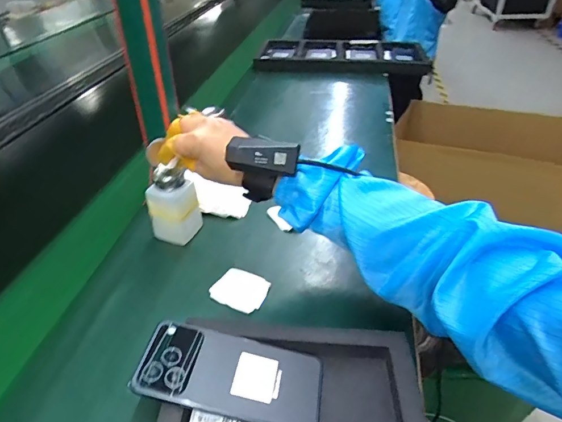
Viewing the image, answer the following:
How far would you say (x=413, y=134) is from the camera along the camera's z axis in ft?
4.337

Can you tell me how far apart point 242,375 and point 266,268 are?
161mm

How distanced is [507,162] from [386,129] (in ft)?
1.645

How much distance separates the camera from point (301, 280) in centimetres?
49.1

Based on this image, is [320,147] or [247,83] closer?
[247,83]

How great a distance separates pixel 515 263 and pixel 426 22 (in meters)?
1.271

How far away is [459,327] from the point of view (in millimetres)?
316

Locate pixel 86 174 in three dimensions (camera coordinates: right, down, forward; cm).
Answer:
(-58.0, -10.8, 117.0)

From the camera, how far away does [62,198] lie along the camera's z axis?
3.697ft

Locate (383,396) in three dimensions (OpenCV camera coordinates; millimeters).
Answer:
(90, 164, 354)

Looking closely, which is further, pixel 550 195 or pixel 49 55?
pixel 49 55

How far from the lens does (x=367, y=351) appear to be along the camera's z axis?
382 mm

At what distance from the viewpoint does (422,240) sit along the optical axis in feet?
1.188

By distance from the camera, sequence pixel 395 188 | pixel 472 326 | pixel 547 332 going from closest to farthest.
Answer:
pixel 547 332
pixel 472 326
pixel 395 188

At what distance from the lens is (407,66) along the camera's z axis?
3.520ft

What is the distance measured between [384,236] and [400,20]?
3.850 feet

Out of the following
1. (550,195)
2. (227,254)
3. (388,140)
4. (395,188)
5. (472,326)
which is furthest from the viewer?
(550,195)

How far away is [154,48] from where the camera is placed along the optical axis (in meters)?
0.511

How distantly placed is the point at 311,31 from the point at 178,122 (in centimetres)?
106.4

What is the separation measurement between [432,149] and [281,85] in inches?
18.80

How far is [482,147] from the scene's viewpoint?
1.348 meters

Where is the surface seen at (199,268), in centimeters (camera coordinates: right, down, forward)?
(-10.8, 7.6, 51.8)

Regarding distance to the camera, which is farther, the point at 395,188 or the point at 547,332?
the point at 395,188
